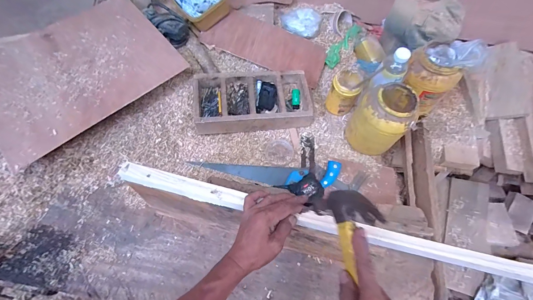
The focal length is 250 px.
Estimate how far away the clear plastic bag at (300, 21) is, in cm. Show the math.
Endpoints: (280, 22), (321, 22)
True size ~ 15.8 cm
Apparent size = 321 - 280 = 41 px
Depth = focal length * true size / apparent size = 250 * 15.8 / 41 = 96.3 cm
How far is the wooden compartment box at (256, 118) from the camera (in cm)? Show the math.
Endpoints: (192, 104), (311, 98)
True size ~ 39.3 cm
Apparent size = sqrt((311 - 192)**2 + (104 - 98)**2) = 119 px
Depth = focal length * true size / apparent size = 250 * 39.3 / 119 = 82.6 cm
